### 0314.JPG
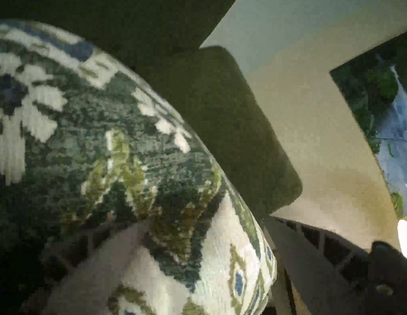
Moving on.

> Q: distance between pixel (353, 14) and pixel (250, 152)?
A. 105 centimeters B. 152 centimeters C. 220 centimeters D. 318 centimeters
B. 152 centimeters
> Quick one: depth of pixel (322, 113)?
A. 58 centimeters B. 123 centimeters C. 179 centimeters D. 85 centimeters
B. 123 centimeters
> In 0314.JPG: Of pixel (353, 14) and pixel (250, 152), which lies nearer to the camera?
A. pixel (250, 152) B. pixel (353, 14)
A. pixel (250, 152)
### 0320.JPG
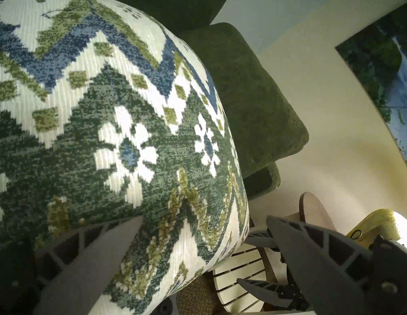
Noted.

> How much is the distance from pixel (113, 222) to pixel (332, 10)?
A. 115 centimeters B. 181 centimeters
B. 181 centimeters
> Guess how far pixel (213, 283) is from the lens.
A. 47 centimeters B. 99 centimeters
B. 99 centimeters
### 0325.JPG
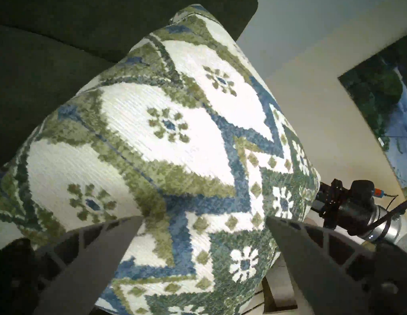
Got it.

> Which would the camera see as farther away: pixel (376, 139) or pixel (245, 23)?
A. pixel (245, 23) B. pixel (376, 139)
B. pixel (376, 139)
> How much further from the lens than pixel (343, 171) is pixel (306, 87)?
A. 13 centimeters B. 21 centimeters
B. 21 centimeters
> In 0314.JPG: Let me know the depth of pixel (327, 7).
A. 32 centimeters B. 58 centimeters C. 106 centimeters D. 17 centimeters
C. 106 centimeters
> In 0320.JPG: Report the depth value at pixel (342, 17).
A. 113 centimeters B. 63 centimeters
A. 113 centimeters
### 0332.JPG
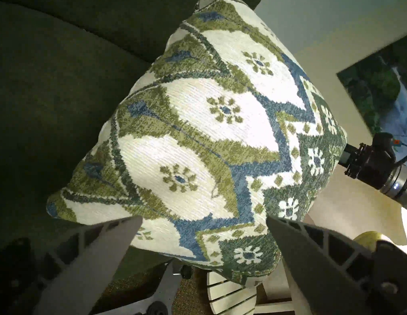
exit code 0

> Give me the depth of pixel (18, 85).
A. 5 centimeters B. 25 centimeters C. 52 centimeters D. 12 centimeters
B. 25 centimeters
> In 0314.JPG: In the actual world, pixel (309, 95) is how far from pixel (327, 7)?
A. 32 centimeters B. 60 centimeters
B. 60 centimeters
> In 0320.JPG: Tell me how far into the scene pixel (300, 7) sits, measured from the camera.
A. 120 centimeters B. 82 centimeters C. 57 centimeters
A. 120 centimeters
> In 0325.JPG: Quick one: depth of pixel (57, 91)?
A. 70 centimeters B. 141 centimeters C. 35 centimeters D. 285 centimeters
C. 35 centimeters
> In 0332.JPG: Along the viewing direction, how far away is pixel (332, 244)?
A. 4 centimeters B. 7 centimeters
B. 7 centimeters
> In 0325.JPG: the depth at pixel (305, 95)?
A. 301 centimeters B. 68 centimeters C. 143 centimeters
C. 143 centimeters
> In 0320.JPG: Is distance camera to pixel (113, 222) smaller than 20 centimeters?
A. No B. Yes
B. Yes
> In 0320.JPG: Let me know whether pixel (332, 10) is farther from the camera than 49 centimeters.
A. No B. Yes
B. Yes
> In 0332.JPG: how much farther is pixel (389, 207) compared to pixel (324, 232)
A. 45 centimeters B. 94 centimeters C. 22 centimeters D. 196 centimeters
B. 94 centimeters
